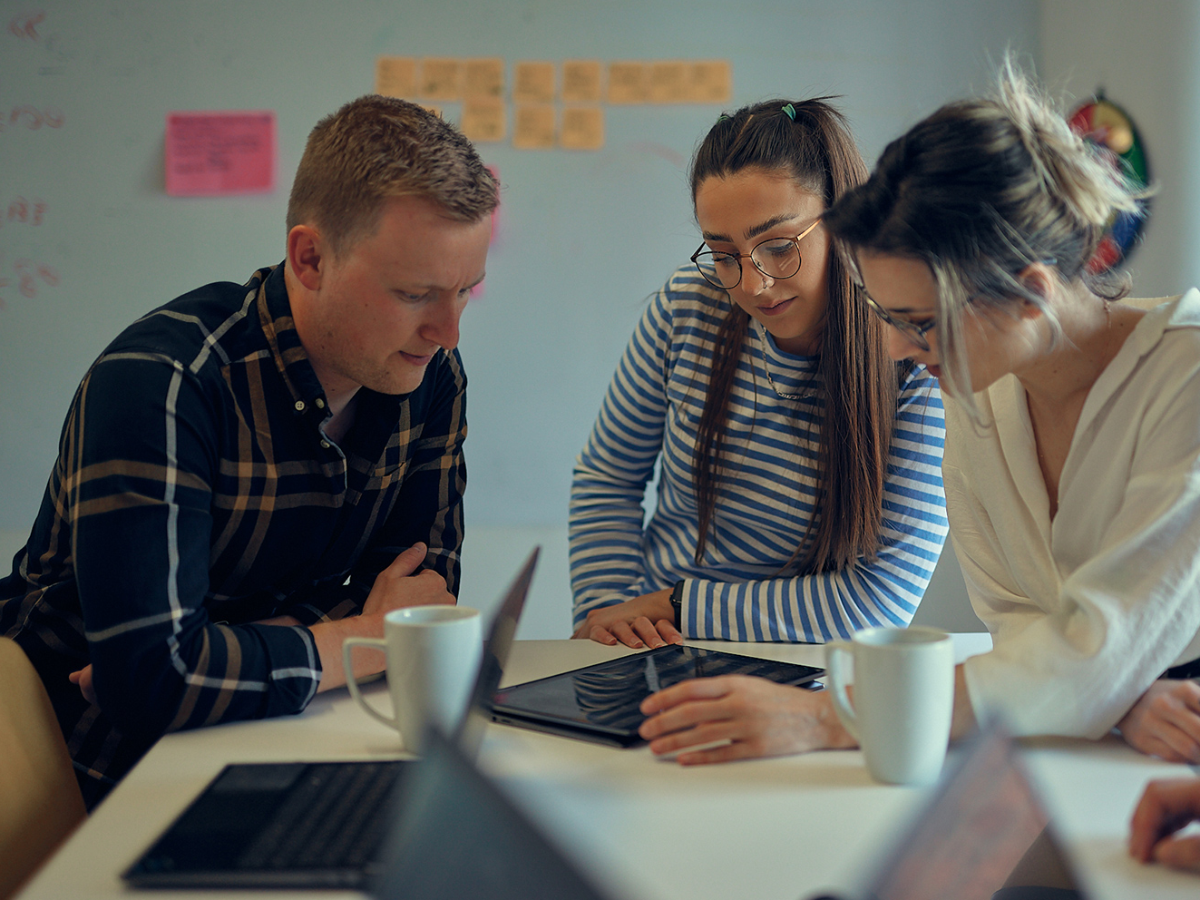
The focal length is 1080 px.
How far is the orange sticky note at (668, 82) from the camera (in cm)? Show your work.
Endpoints: (668, 61), (668, 103)
Real size: about 10.0 cm
Size in the image = 103 - 61 = 42 px
Depth = focal length * real size / size in the image = 1080 * 10.0 / 42 = 257.1 cm
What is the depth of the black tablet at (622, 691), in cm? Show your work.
Endpoints: (493, 714), (823, 670)
Real size: about 32.6 cm
Size in the image = sqrt((823 - 493)^2 + (714 - 670)^2) = 333 px
Depth = focal length * real size / size in the image = 1080 * 32.6 / 333 = 105.7 cm
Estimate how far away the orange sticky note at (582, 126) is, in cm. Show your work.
Endpoints: (561, 128), (604, 128)
Real size: about 10.2 cm
Size in the image = 604 - 561 = 43 px
Depth = focal length * real size / size in the image = 1080 * 10.2 / 43 = 256.2 cm
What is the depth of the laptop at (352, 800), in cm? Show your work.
Endpoints: (124, 874), (528, 591)
Real size: about 33.8 cm
Size in the image = sqrt((528 - 124)^2 + (874 - 591)^2) = 493 px
Depth = focal length * real size / size in the image = 1080 * 33.8 / 493 = 74.0 cm
